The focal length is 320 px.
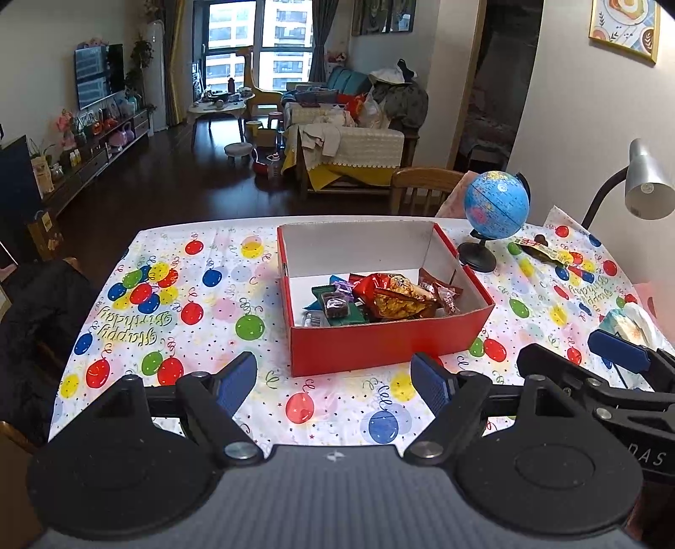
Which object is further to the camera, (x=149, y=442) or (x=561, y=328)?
(x=561, y=328)

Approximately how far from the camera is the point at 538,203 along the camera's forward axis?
107.8cm

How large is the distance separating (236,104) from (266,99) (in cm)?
105.7

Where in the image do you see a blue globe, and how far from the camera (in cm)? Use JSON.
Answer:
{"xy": [496, 203], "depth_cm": 52.3}

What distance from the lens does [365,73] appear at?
3.065 meters

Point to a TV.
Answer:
[98,74]

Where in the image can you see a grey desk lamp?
(645, 186)

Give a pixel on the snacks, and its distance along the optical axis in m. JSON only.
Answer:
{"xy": [379, 298], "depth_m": 0.430}

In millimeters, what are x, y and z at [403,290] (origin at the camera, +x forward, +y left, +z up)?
(445, -100, -13)

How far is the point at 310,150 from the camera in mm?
1966

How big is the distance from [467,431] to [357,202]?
2.376 meters

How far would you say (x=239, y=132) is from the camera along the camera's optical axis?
3.208 metres

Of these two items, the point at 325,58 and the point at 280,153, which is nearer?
the point at 280,153

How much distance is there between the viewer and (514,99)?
3442mm

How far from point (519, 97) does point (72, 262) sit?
16.021 feet

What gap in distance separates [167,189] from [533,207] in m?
2.661

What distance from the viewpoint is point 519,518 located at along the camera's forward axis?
3.5 centimetres

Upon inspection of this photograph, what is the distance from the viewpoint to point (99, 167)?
2374 mm

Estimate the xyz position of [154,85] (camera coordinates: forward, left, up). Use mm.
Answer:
(3284, 2543, 2770)

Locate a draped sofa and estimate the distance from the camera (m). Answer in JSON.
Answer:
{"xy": [350, 144], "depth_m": 1.970}

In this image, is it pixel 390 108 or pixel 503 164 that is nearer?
pixel 390 108

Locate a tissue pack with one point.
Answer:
(628, 321)

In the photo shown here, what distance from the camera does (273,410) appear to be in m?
0.375
